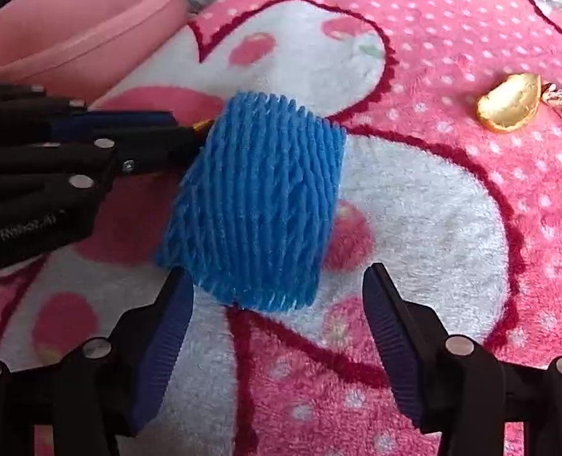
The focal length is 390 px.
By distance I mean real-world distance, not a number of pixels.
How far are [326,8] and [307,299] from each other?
0.211 m

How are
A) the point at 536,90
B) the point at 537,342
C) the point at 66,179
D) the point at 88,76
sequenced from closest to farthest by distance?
the point at 66,179 → the point at 537,342 → the point at 536,90 → the point at 88,76

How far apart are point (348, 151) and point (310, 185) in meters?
0.046

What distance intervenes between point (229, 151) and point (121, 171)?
0.132 feet

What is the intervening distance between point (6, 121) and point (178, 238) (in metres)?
0.089

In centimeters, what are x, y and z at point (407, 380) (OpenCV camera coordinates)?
(2.8, 3.5, 8.0)

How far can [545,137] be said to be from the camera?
170 mm

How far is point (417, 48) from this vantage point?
0.214 m

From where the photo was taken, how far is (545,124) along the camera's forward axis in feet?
0.576

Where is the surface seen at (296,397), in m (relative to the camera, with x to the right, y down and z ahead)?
(0.005, 0.056, 0.119)

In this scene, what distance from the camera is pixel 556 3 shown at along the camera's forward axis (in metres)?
0.379

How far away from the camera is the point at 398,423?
0.364 feet

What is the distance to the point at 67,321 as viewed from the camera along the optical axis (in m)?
0.134

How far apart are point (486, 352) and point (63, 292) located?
15.0 cm

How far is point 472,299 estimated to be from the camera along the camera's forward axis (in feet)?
0.433

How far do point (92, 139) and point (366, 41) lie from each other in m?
0.177

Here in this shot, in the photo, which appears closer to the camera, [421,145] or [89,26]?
[421,145]

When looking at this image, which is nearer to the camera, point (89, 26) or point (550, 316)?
point (550, 316)

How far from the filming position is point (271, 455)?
0.109m

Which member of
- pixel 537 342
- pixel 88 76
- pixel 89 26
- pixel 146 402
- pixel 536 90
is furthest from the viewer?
pixel 89 26

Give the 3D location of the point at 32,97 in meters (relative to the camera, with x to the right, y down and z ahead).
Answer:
(-0.111, -0.054, 0.138)

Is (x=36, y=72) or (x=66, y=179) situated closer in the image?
(x=66, y=179)

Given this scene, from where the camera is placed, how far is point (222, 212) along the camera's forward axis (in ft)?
0.432
